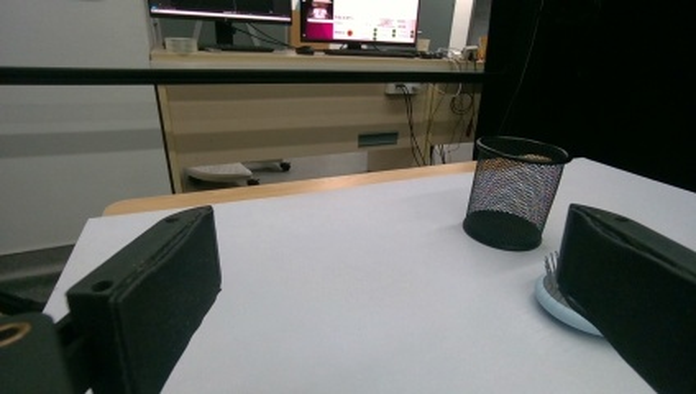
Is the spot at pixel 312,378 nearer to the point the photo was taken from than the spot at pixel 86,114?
yep
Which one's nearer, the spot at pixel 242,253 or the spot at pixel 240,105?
the spot at pixel 242,253
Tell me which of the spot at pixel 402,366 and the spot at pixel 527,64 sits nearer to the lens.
the spot at pixel 402,366
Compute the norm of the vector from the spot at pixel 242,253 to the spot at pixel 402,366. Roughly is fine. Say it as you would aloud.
one hundred eighty-two millimetres
